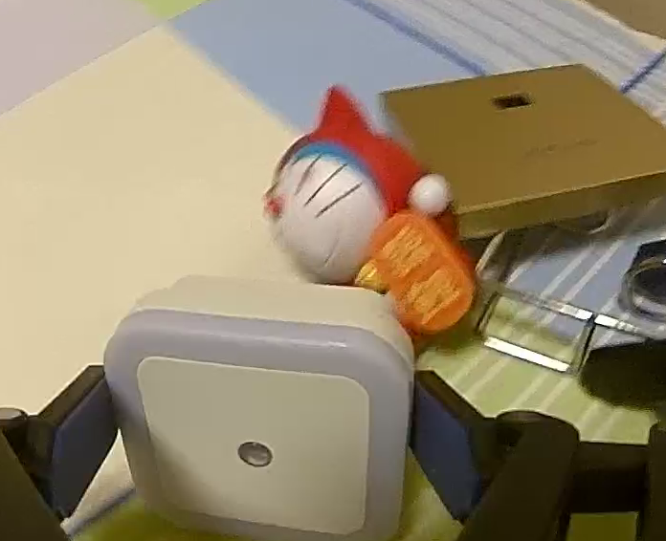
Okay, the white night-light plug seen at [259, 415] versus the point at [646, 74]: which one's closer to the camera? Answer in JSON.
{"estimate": "white night-light plug seen at [259, 415]"}
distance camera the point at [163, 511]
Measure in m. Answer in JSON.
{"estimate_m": 0.151}
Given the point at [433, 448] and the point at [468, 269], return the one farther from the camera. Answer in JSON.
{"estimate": "point at [468, 269]"}
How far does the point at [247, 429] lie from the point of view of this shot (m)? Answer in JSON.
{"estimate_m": 0.138}
